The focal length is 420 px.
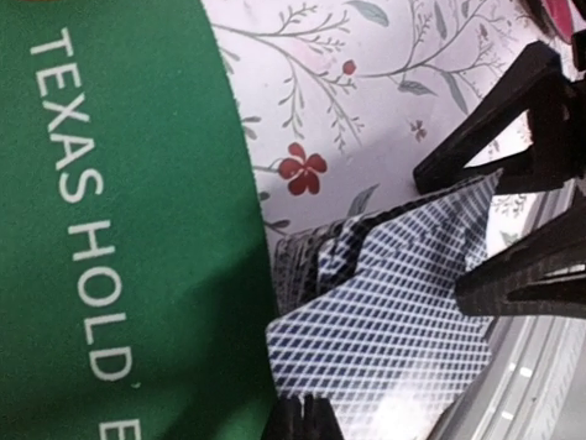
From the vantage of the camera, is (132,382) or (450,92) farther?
(450,92)

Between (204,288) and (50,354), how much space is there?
43mm

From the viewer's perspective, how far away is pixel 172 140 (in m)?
0.104

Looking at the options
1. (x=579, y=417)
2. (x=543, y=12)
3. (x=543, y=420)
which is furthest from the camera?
(x=579, y=417)

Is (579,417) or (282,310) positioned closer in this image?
(282,310)

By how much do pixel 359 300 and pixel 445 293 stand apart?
40mm

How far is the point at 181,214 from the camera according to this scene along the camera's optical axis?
0.343ft

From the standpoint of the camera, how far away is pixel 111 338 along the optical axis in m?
0.091

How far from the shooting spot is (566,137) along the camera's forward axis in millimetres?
150

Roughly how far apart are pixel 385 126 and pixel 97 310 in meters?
0.122

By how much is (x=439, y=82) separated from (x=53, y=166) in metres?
0.173

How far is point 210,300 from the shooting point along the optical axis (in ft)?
0.353

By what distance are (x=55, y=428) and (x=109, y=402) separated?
1.5cm

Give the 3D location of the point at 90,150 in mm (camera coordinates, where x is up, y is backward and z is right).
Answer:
(16, -91, -48)

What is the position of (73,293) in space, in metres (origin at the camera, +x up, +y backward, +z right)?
(-0.017, -0.086, -0.050)

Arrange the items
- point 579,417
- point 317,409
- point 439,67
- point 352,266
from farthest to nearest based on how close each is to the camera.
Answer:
1. point 579,417
2. point 439,67
3. point 352,266
4. point 317,409

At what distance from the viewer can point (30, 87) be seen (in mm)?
82

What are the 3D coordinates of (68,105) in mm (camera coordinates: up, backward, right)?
(26, -87, -53)

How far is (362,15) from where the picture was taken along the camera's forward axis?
0.159m

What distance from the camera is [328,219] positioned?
0.452 feet

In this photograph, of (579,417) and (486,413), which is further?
(579,417)

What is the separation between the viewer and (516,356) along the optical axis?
0.223m

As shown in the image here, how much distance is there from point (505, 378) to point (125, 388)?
21.0cm
